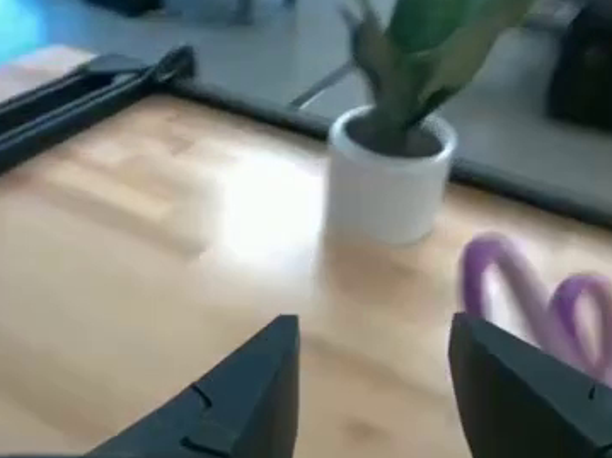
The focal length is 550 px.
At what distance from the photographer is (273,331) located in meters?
0.095

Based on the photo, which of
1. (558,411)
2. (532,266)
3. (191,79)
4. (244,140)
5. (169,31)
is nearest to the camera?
(558,411)

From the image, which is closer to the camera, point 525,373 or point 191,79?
point 525,373

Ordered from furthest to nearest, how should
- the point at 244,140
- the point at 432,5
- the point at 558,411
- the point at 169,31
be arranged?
the point at 169,31 → the point at 244,140 → the point at 432,5 → the point at 558,411

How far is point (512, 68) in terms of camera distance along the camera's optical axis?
2.973m

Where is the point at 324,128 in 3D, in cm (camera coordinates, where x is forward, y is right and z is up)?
(55.4, 1.9, 9.9)

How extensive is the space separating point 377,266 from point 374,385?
0.111m

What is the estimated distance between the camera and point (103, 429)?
0.301 meters

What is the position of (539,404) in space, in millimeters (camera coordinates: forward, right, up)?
(70, 30, -23)

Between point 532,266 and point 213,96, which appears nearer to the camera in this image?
point 532,266

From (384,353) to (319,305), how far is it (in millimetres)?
58

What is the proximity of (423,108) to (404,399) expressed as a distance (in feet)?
0.660

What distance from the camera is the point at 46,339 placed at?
13.80 inches

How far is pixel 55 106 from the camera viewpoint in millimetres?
591

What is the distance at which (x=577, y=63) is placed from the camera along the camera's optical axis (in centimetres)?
237.0

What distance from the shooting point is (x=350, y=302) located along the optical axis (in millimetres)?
388

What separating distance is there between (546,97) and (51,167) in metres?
2.594

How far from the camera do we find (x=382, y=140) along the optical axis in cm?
42.6

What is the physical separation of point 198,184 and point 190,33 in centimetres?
280.0

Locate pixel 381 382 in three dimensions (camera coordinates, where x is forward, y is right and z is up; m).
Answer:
(0.335, 0.046, -0.094)

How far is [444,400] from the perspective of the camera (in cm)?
32.6

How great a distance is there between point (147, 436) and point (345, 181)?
368 millimetres
